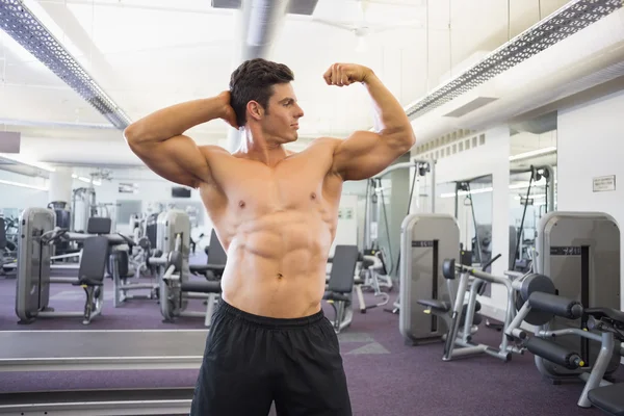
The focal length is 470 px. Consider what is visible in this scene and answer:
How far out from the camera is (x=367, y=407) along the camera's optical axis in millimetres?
2723

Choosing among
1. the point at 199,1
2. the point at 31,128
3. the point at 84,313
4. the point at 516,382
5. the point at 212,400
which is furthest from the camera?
the point at 31,128

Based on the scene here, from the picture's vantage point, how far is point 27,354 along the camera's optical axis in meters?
2.29

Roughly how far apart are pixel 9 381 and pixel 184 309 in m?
2.49

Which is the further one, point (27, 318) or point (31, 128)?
point (31, 128)

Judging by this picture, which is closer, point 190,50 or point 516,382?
point 516,382

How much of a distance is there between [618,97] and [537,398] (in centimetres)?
254

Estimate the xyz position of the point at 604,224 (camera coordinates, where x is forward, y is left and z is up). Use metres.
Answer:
(3.34, -2.10, -0.12)

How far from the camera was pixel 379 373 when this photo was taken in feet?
11.0

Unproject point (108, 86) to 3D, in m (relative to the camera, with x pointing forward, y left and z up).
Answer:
(6.50, 2.84, 1.69)

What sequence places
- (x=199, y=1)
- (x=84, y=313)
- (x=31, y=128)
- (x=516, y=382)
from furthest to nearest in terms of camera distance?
(x=31, y=128) → (x=84, y=313) → (x=199, y=1) → (x=516, y=382)

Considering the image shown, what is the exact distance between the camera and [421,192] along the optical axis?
766cm

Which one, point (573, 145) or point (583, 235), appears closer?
point (583, 235)

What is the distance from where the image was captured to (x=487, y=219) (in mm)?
5781

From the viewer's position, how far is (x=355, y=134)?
1.37 m

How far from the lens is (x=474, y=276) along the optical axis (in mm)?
3729

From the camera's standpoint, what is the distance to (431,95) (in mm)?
4176

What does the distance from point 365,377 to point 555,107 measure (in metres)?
3.19

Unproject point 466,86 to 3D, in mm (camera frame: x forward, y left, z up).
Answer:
(3889, -1291, 1013)

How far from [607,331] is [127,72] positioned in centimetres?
567

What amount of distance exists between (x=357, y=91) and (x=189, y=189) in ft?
28.5

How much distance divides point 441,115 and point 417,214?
1.63 m

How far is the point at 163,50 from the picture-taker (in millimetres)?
5055
